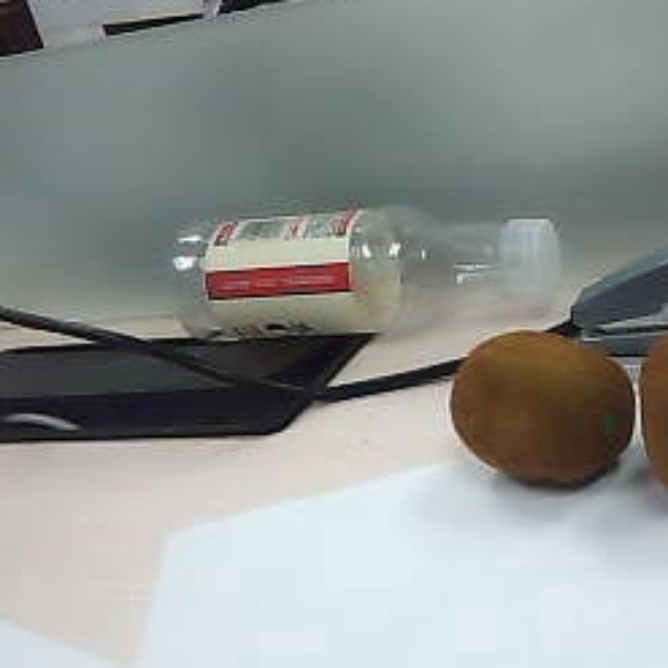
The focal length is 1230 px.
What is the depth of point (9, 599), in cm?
48.9
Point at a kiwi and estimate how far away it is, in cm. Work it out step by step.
Location: (542, 401)
Edge pixels: (456, 376), (628, 440)
Apparent size = √((628 - 456)² + (440 - 376)²) = 184 px
Physical size ≈ 7.0 cm
Depth = focal length × physical size / apparent size = 1230 × 7.0 / 184 = 46.8 cm
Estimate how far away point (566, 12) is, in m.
0.569
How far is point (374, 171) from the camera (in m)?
0.653
